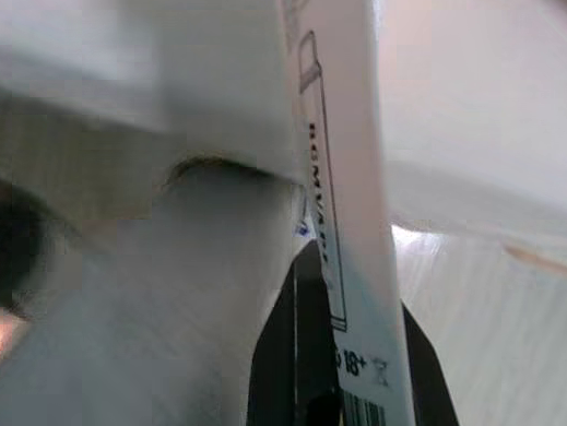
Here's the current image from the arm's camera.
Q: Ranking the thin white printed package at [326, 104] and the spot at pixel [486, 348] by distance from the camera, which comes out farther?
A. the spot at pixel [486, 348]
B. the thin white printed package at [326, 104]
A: A
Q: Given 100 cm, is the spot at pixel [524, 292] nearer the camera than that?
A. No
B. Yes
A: B
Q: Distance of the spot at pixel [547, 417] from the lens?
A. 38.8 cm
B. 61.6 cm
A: B
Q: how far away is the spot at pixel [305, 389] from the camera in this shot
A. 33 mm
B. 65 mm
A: B
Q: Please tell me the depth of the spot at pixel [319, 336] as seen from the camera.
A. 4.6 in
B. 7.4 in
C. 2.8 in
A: C
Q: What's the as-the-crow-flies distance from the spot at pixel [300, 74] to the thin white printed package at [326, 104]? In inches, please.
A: 0.3 in
